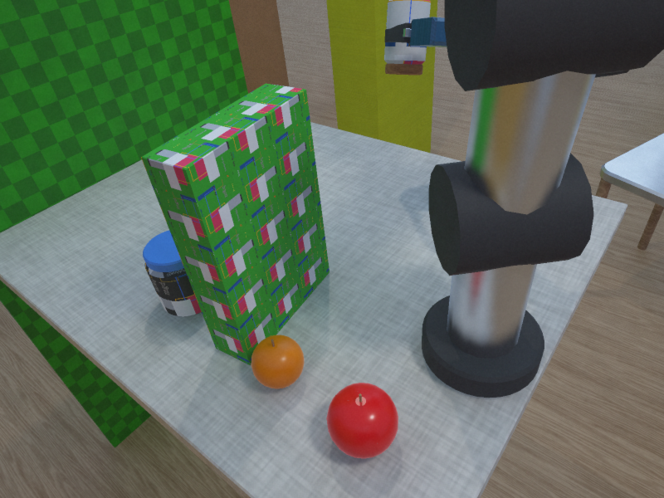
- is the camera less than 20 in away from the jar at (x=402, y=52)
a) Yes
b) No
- b
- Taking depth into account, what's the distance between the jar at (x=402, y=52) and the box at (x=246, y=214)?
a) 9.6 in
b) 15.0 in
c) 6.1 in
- b
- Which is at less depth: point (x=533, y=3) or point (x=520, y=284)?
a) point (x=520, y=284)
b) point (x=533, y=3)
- b
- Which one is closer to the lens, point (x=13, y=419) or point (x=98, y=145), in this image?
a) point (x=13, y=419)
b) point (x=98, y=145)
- b
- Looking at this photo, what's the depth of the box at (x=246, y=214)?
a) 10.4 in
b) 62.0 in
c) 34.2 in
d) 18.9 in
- d
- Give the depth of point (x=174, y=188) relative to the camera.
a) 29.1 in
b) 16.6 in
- b
